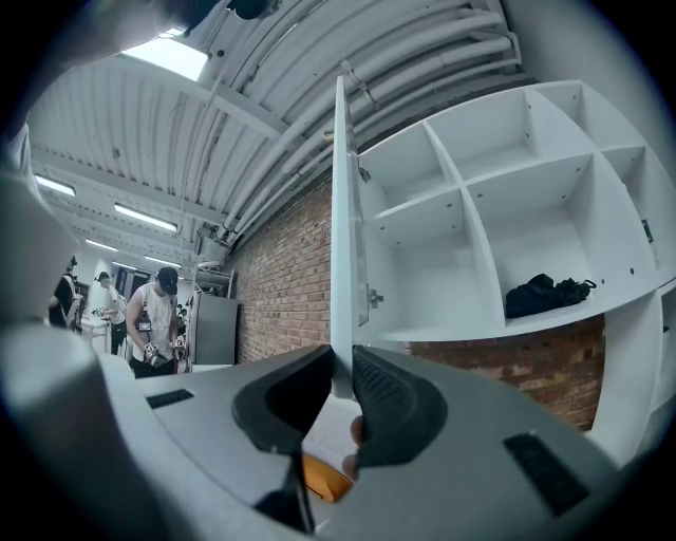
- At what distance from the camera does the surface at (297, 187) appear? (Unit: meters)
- approx. 1.502 m
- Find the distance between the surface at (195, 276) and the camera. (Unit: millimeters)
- approx. 1933 mm
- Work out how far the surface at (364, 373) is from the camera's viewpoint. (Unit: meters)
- approx. 0.091 m
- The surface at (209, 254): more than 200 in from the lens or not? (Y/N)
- N
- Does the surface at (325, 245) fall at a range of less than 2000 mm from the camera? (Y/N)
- Y
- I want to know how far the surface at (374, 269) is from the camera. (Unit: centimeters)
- approx. 44.1 cm
